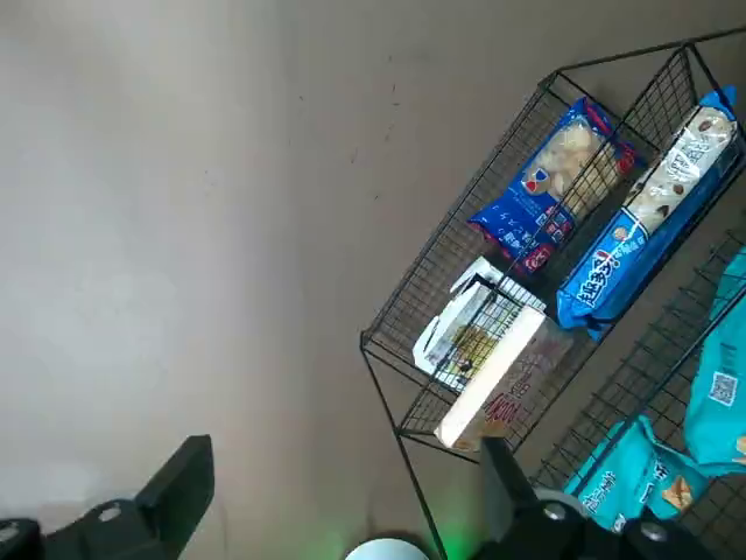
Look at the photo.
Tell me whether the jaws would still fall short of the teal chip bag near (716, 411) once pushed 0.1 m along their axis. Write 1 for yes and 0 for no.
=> 0
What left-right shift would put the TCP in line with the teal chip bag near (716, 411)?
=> right 0.187 m
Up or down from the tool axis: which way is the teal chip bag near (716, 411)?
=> down
